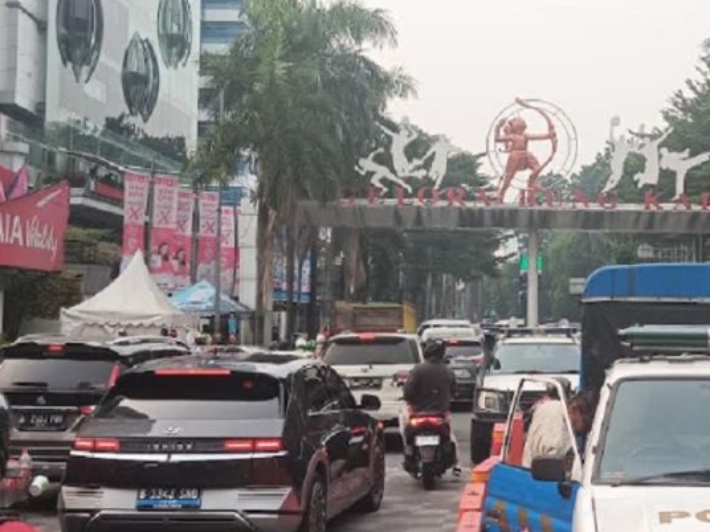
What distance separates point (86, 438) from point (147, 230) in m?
28.4

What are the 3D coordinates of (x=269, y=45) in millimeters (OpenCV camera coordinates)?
(-2597, -6706, 40210)

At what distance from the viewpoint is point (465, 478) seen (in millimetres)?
16702

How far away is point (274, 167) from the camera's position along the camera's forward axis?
39.9 metres

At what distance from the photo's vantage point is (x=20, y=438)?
42.9 feet

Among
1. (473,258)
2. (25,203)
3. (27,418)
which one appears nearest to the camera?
(27,418)

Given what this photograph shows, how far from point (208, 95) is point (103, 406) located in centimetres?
3353

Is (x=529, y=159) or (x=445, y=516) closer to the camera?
(x=445, y=516)

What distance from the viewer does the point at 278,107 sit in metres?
40.0

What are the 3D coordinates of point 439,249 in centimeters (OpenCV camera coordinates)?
(489, -96, 7706)

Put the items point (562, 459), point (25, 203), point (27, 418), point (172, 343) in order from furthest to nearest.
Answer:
1. point (25, 203)
2. point (172, 343)
3. point (27, 418)
4. point (562, 459)

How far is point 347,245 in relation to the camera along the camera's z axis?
55431mm

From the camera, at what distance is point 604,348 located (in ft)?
33.1

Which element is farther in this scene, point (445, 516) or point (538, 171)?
point (538, 171)

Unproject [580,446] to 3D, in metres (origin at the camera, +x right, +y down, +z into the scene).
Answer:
(1.53, 1.22, 8.99)

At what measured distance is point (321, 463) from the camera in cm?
1058

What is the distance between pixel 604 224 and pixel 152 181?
48.1 feet

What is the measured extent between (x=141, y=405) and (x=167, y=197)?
2744cm

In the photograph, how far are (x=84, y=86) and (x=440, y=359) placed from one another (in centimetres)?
5298

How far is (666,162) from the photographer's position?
43902mm

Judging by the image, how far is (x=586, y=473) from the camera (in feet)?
20.6

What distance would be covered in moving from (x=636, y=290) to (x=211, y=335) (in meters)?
25.4
